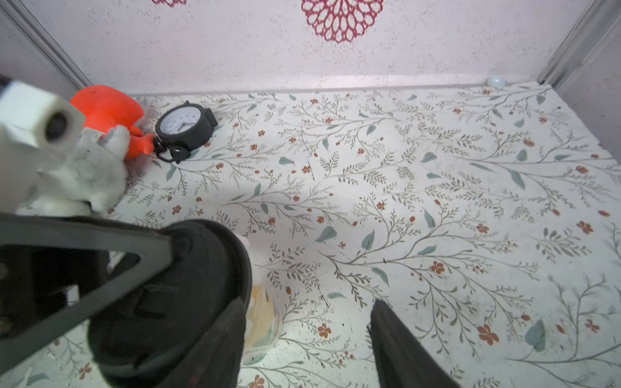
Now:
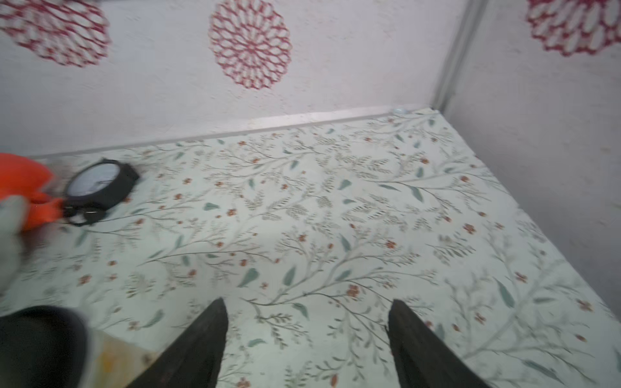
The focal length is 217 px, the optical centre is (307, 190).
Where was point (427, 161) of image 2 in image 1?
[532, 143]
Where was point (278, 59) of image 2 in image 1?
[369, 8]
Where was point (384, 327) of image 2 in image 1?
[473, 310]
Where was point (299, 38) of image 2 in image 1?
out of view
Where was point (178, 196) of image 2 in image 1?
[253, 146]
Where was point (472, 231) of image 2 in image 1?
[588, 230]
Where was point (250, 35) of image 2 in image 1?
out of view
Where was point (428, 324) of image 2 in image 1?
[525, 318]
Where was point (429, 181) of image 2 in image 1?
[533, 167]
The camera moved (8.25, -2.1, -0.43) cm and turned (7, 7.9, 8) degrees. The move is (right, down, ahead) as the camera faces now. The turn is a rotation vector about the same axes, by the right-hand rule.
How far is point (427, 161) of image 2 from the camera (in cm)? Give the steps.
In image 1: (532, 143)
Lens distortion: small
Corrected for the turn = (532, 143) rotated by (-7, -7.9, -8) degrees = (468, 149)
Shift in x = 468 - 427 = 41 px
Pixels from centre = 468 - 307 = 161 px
Depth = (focal length · move right - pixels from centre · move ahead) / shift = (217 · 8.25 - 161 · (-0.43)) / 41 = (1790.25 - (-69.23)) / 41 = 1859.48 / 41 = 45.4 cm
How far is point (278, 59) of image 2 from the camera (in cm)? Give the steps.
In image 1: (369, 8)
Lens distortion: small, but non-square pixels can throw off triangulation
Depth ≈ 49.8 cm
